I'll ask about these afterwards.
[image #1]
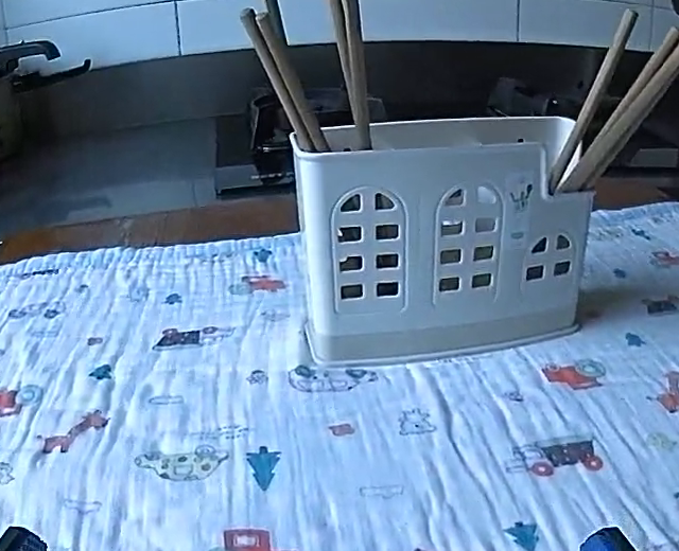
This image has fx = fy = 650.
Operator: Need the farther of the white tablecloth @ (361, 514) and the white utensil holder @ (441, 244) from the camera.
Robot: The white utensil holder.
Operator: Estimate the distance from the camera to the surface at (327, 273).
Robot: 39.8 cm.
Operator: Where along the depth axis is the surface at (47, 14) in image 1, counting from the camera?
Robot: 106.2 cm.
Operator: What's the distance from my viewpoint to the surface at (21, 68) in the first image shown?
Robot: 99.8 cm.
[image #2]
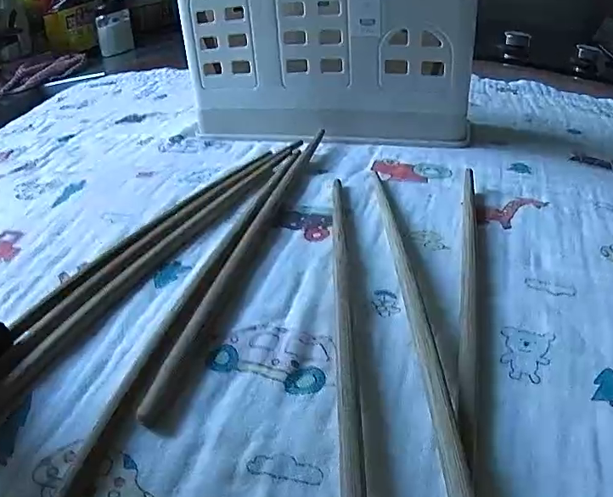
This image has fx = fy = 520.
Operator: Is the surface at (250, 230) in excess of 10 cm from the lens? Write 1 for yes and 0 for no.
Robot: 1
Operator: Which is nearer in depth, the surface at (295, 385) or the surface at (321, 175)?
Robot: The surface at (295, 385).
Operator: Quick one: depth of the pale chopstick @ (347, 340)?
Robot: 17.4 cm.
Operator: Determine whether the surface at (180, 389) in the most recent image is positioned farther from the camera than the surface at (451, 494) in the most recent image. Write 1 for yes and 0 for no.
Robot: 1
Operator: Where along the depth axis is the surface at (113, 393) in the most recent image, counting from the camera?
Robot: 16.7 cm.
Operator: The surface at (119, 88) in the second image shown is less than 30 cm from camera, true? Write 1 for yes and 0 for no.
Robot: 0
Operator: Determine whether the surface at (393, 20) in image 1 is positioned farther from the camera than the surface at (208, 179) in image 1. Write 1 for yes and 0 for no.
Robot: 1
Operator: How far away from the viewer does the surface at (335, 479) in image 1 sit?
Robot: 32.7 cm.
